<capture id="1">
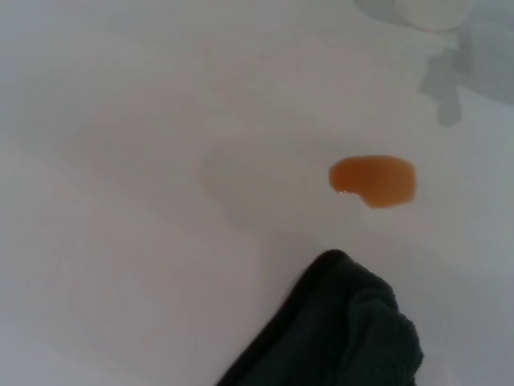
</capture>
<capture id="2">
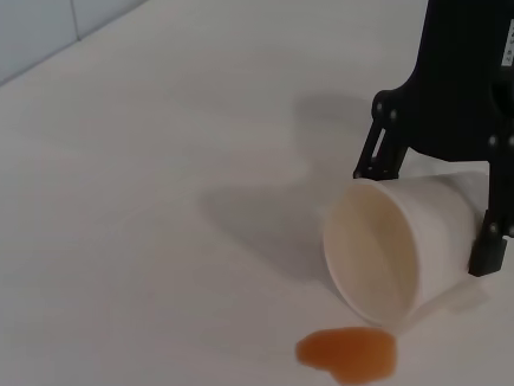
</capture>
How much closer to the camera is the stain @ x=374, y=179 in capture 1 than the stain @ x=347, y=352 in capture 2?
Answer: 2.9 in
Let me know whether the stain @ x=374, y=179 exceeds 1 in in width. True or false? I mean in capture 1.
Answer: true
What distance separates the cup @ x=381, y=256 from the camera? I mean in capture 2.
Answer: 14.1 in
